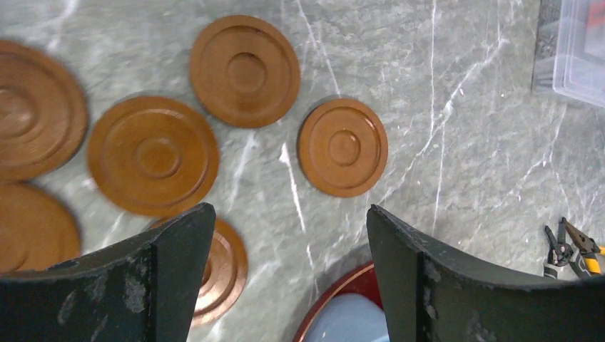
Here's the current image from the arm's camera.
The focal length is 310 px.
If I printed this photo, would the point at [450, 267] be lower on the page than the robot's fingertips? Yes.
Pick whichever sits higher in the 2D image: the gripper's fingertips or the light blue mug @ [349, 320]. The gripper's fingertips.
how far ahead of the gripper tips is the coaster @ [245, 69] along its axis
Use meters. 0.191 m.
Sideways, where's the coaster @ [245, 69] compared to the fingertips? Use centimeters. 5.2 cm left.
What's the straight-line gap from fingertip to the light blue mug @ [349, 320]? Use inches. 7.9 in.
